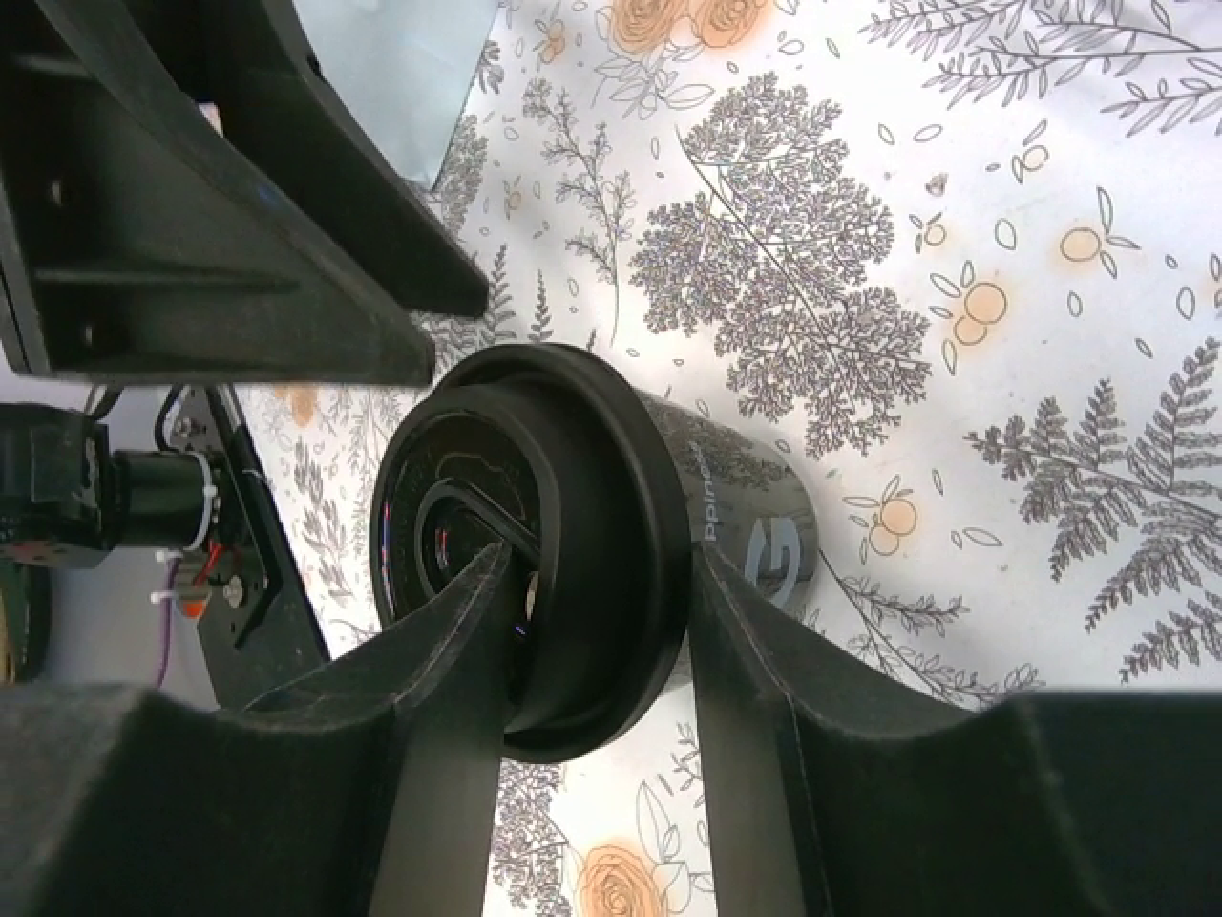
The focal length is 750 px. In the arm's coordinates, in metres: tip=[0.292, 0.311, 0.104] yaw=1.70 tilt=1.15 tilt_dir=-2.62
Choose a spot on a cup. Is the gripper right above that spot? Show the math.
Cup: at (755, 507)
Spot straight below the gripper: (791, 563)
Error right in the image ≈ 0.009 m (measured in the arm's xy plane; from this camera angle, the point appears left of the landing spot)
Error up in the image ≈ 0.013 m
Image right, in the arm's axes = (cos(yaw), sin(yaw)) = (cos(1.70), sin(1.70)) = (-0.129, 0.992)
Image up, in the arm's axes = (-sin(yaw), cos(yaw)) = (-0.992, -0.129)
Move = error right · image right + error up · image up = 0.009 · (-0.129, 0.992) + 0.013 · (-0.992, -0.129) = (-0.014, 0.007) m
Target = tip + move = (0.292, 0.311) + (-0.014, 0.007) = (0.278, 0.318) m
Length of the move = √((-0.014)² + 0.007²) = 0.016 m
Lined up (within 0.02 m)? 0.016 < 0.02, so yes
